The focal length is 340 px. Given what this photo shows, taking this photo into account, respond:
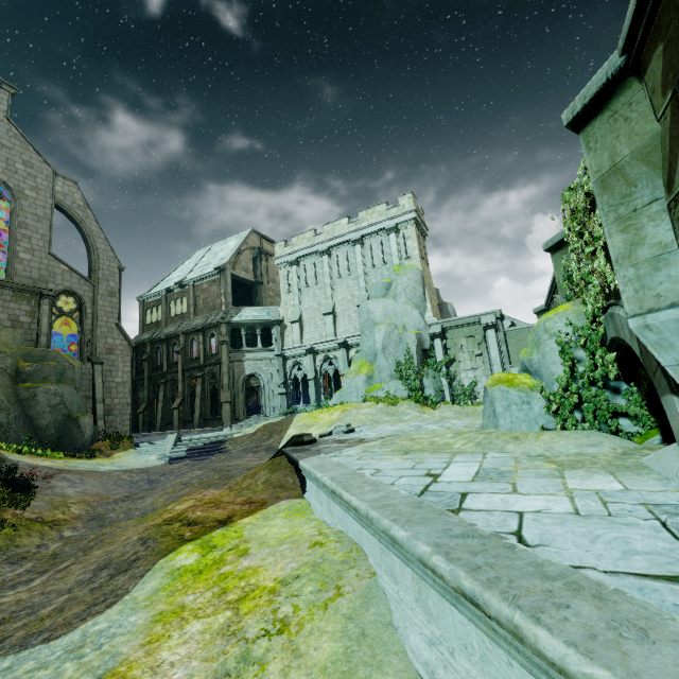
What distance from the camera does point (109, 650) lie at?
148 inches

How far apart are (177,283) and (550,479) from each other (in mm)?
36319

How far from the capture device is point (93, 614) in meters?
4.61

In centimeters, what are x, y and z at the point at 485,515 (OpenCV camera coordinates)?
(148, 178, 344)

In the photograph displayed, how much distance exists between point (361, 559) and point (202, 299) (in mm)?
32958

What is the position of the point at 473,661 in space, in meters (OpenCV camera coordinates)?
(0.96, 2.29, 2.42)

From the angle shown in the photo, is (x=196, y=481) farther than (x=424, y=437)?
Yes

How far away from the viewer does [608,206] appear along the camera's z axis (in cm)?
442

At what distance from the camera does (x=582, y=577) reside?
2.13 m

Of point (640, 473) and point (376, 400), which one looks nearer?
point (640, 473)

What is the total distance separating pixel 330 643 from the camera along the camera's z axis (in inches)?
123

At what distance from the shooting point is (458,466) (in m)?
5.78

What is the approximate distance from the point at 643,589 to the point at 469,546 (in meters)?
1.05

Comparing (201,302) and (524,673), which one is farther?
(201,302)

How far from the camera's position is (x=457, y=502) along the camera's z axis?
3.93 meters

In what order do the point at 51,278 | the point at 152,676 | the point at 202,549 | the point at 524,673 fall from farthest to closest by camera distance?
the point at 51,278
the point at 202,549
the point at 152,676
the point at 524,673

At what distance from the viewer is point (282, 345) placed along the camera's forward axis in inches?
1224

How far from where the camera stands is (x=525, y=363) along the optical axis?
27.6 feet

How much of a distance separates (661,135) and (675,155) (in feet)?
1.20

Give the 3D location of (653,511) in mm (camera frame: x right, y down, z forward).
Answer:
(2871, 1579, 3109)

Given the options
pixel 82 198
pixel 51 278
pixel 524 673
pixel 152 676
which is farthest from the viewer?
pixel 82 198

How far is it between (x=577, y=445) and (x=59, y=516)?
14.0 metres

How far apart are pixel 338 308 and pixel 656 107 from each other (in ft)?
83.7
